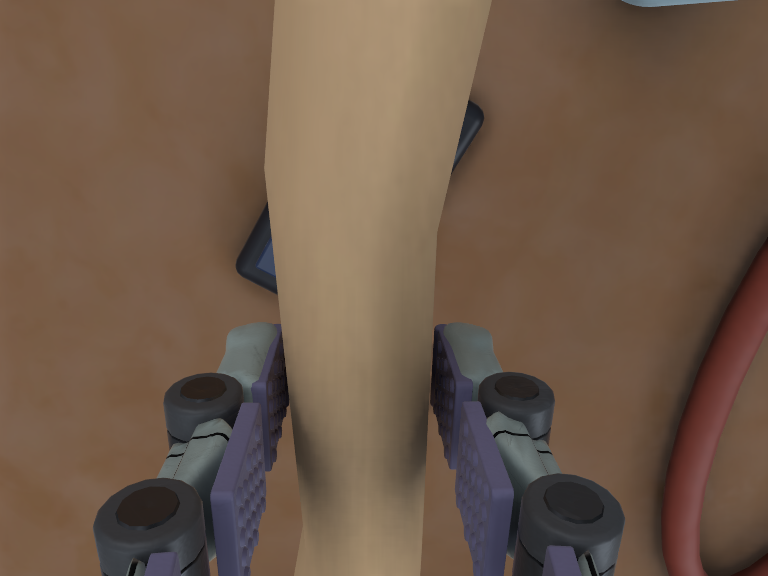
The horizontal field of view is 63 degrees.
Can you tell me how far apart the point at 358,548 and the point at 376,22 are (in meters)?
0.096

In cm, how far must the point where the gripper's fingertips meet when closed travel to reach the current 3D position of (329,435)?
3.1

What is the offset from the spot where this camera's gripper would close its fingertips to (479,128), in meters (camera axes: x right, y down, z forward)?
(0.049, -0.099, 0.150)

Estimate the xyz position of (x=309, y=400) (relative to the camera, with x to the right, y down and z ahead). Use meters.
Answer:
(-0.013, 0.020, 0.109)

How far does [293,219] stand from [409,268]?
0.73 inches

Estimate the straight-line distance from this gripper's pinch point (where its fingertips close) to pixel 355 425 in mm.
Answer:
34

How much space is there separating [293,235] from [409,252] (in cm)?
1.7

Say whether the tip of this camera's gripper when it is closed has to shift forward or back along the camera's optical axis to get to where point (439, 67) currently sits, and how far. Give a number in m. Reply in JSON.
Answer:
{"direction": "back", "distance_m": 0.061}

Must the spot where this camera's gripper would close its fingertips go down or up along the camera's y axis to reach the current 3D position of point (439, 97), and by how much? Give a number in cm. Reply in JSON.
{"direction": "up", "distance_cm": 5.0}

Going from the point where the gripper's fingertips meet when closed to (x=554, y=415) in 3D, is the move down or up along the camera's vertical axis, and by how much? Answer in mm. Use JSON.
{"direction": "down", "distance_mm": 49}

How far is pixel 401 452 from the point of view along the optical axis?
0.113m

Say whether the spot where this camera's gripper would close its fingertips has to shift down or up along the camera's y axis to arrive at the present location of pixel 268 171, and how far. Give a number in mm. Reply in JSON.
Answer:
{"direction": "up", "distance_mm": 44}

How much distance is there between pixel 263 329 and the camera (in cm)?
14.3

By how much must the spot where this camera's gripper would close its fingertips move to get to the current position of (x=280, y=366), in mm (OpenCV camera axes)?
(-18, -8, 1)

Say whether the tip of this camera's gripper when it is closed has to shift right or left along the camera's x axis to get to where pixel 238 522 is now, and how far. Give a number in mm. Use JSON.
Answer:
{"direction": "left", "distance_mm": 18}

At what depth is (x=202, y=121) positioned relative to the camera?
0.292 m

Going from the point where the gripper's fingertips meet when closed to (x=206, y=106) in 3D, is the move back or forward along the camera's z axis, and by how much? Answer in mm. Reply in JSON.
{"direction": "forward", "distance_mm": 151}

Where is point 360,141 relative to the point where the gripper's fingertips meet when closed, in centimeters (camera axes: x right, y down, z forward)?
(0.2, -4.4, -5.9)

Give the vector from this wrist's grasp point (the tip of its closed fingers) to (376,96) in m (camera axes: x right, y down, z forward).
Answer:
(0.004, -0.049, -0.062)

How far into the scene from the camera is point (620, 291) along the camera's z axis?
1.098 ft
